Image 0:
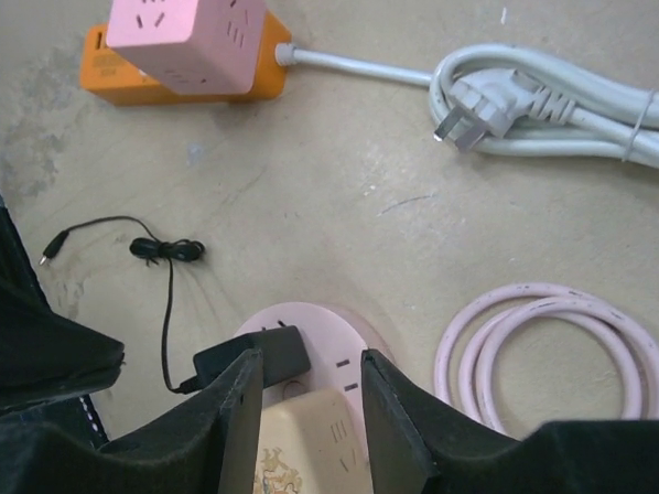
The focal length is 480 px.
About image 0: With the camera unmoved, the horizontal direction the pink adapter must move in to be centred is right.
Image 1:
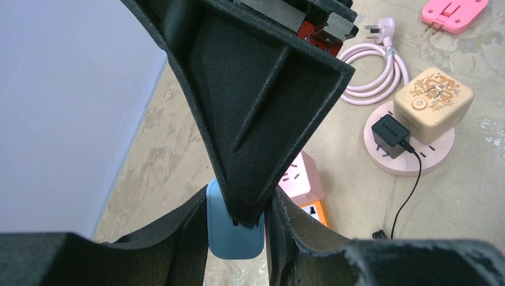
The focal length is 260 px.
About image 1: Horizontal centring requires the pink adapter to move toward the left.
